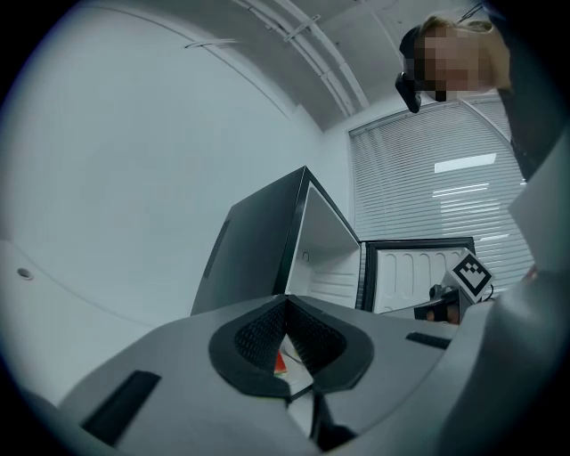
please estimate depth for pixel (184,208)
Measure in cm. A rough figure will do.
around 38 cm
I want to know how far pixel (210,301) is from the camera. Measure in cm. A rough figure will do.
around 27 cm
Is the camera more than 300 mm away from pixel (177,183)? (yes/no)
yes
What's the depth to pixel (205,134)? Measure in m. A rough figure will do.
around 0.45 m
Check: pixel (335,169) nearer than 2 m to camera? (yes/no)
yes
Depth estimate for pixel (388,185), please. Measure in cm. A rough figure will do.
around 61 cm
